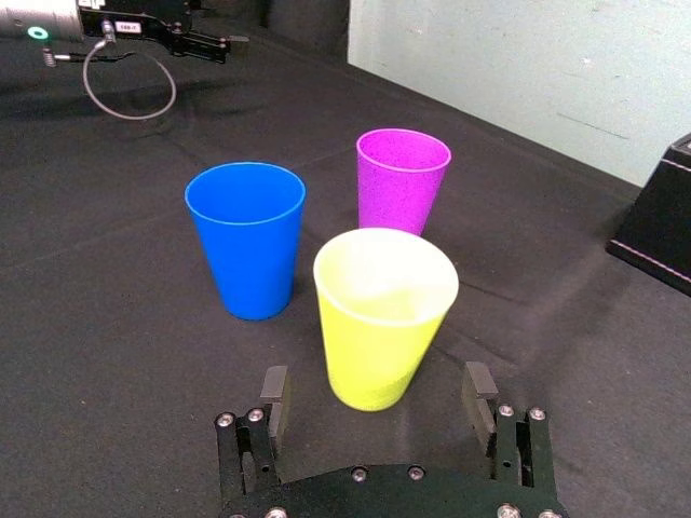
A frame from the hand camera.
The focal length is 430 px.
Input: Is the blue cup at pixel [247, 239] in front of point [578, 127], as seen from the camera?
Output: yes
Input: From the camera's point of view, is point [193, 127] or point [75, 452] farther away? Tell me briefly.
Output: Point [193, 127] is further.
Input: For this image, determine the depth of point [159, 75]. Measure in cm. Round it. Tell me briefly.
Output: Roughly 58 centimetres from the viewpoint.
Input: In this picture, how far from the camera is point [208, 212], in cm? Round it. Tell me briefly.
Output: Close to 25 centimetres.
